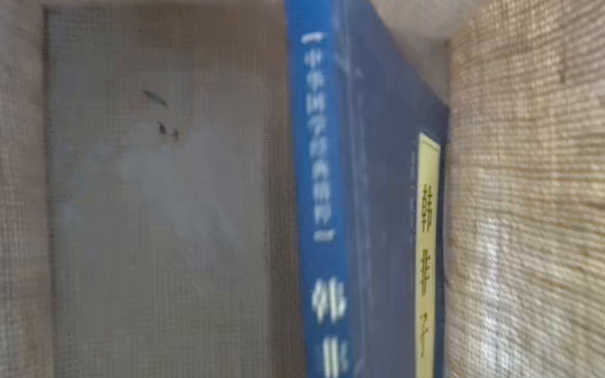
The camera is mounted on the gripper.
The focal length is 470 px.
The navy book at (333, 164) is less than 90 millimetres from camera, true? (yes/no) yes
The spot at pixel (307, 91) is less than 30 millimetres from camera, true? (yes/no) no
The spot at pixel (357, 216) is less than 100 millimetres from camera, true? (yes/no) yes
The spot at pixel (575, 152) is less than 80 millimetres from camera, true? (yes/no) no
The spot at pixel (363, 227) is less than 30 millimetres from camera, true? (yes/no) no
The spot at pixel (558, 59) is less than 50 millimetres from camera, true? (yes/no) no
